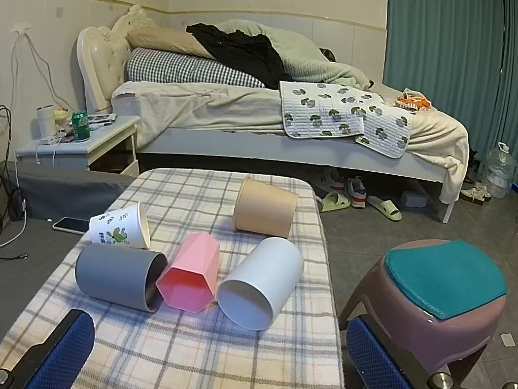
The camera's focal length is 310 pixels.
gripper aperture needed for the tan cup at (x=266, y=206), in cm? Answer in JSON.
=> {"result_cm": 8.8}
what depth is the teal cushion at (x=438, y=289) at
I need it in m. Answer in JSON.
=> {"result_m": 0.432}
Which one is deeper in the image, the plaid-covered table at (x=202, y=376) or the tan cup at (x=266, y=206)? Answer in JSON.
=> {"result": "tan cup"}
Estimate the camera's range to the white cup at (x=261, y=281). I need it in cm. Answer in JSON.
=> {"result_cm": 30.8}
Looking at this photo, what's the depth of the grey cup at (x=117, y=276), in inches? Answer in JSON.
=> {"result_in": 12.7}
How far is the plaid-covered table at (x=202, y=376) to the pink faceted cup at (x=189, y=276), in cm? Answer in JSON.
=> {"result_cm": 11.0}
